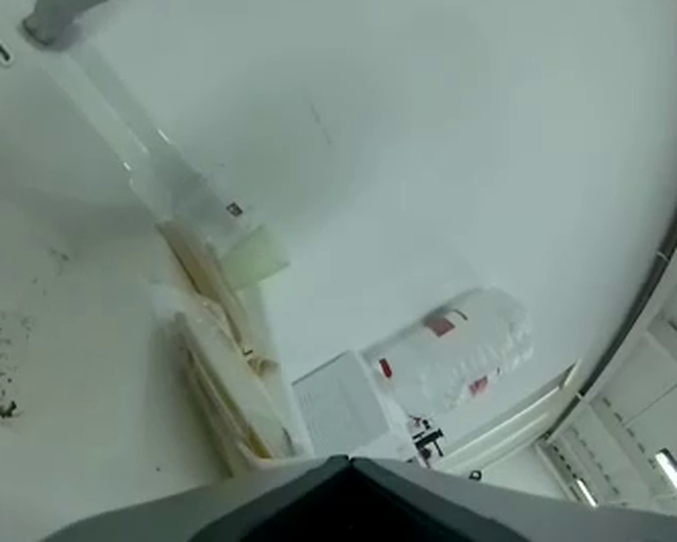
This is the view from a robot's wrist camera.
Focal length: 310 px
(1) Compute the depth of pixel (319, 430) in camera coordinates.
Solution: 72.0 cm
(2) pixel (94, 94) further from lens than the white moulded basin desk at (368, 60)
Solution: no
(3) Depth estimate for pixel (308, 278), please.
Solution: 65.4 cm
